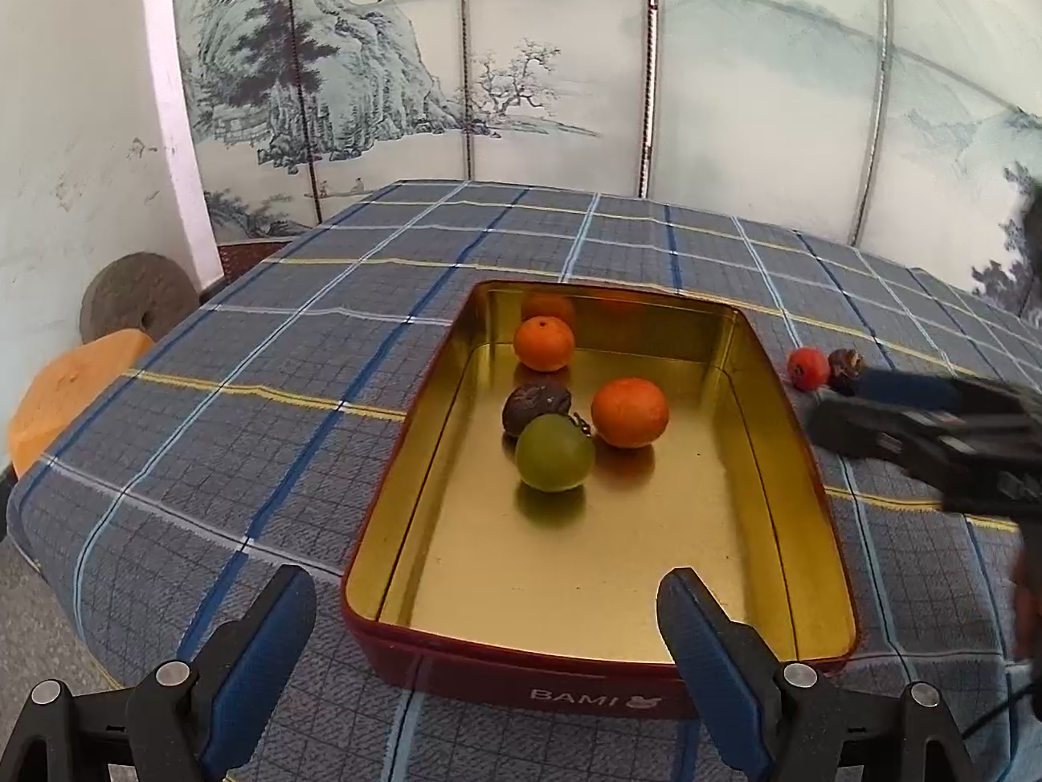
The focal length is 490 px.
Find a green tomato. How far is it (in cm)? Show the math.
Position in the image: (555, 455)
Edges: (525, 427), (580, 483)
Apparent span = √((580 - 525)² + (483 - 427)²) = 78 px
Real span ≈ 3.6 cm
Distance from the camera = focal length × real span / apparent span = 490 × 3.6 / 78 = 22.6 cm
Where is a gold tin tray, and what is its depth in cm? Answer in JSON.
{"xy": [475, 557], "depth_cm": 21.3}
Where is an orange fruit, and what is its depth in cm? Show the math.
Position in the image: (631, 411)
Edges: (590, 413), (668, 413)
Apparent span = 668 - 590 = 78 px
Real span ≈ 4.0 cm
Distance from the camera = focal length × real span / apparent span = 490 × 4.0 / 78 = 25.1 cm
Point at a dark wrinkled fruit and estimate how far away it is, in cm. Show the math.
Position in the image: (529, 401)
Edges: (502, 419), (565, 388)
Apparent span = √((565 - 502)² + (419 - 388)²) = 70 px
Real span ≈ 3.6 cm
Distance from the camera = focal length × real span / apparent span = 490 × 3.6 / 70 = 25.2 cm
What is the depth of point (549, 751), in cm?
14.8
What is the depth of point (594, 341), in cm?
32.1
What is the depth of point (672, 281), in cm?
42.1
